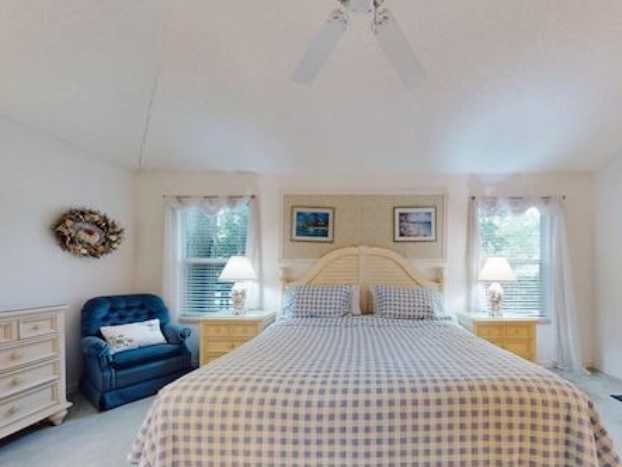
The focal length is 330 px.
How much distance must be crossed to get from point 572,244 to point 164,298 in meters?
4.74

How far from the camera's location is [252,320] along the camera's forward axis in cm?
335

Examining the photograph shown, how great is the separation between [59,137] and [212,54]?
1.91m

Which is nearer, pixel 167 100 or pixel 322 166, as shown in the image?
pixel 167 100

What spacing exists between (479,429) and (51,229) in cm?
383

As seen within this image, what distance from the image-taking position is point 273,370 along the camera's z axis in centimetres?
155

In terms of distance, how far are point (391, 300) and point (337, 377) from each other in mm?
1913

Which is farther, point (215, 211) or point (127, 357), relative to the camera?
point (215, 211)

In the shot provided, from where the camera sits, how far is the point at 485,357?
5.14ft

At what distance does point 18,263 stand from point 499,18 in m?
4.02

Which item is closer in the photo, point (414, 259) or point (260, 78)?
point (260, 78)

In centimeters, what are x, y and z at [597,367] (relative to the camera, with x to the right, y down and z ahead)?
(323, 151, 312)

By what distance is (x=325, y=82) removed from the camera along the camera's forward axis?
2.74 metres

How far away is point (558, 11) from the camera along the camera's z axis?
197 cm

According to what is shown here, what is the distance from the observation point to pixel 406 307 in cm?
311

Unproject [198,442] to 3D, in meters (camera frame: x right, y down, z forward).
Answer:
(-0.43, 0.85, 1.35)

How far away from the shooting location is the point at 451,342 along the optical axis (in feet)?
6.54

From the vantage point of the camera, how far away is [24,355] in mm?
2552

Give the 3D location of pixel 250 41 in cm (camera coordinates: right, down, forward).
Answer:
(-35, -124, 245)

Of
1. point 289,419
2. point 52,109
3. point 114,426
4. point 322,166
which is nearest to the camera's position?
point 289,419

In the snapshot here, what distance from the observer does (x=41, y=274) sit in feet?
10.9

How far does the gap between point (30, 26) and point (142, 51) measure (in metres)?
0.56

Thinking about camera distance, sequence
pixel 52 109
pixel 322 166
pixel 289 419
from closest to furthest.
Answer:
1. pixel 289 419
2. pixel 52 109
3. pixel 322 166
